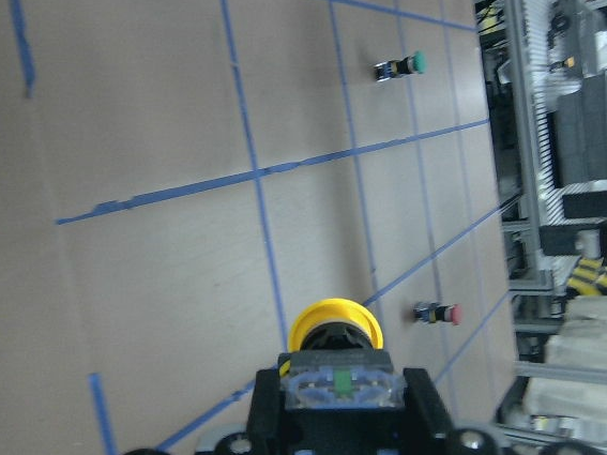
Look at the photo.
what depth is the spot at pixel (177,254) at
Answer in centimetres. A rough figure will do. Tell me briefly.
Approximately 51 centimetres.
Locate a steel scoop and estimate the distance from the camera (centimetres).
I don't see the steel scoop anywhere in the frame.
